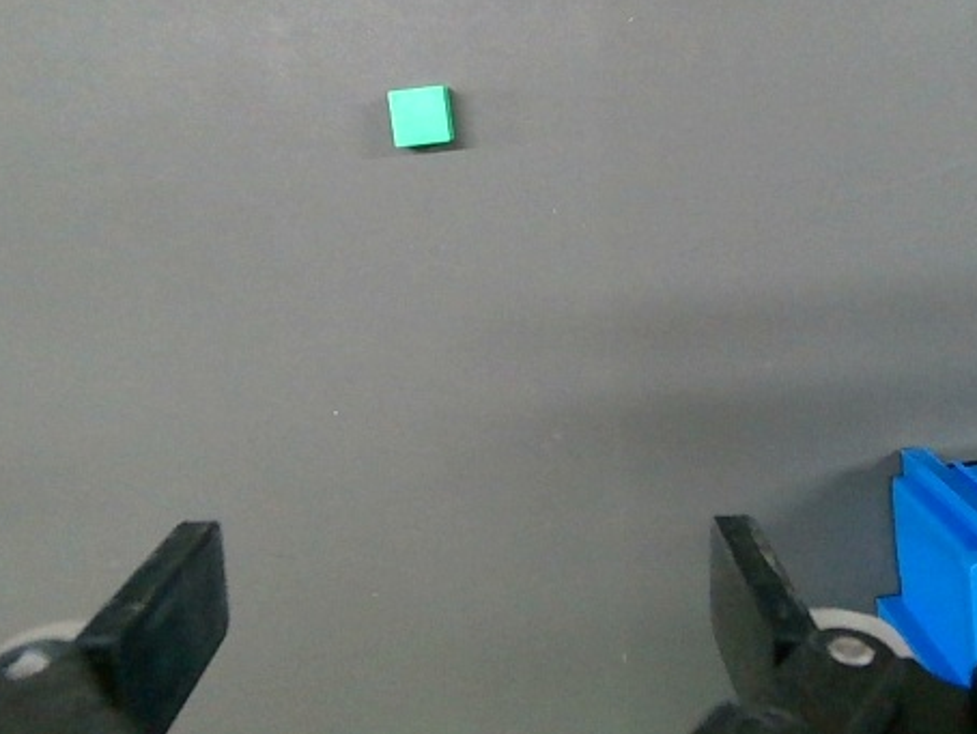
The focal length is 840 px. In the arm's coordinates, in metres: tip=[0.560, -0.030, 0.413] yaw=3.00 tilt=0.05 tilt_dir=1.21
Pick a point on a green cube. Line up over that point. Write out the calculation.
Green cube: pixel (422, 119)
Where the gripper would land: (515, 265)
Gap right in the picture ≈ -0.058 m
Gap up in the picture ≈ 0.100 m
Picture right, in the arm's axes = (cos(yaw), sin(yaw)) = (cos(3.00), sin(3.00)) = (-0.990, 0.141)
Picture up, in the arm's axes = (-sin(yaw), cos(yaw)) = (-0.141, -0.990)
Move = gap right × picture right + gap up × picture up = -0.058 × (-0.990, 0.141) + 0.100 × (-0.141, -0.990) = (0.043, -0.107) m
New position = tip + move = (0.560, -0.030) + (0.043, -0.107) = (0.603, -0.137) m
Length of the move = √(0.043² + (-0.107)²) = 0.115 m
Lined up to begin with (within 0.02 m)? 0.115 ≥ 0.02, so no
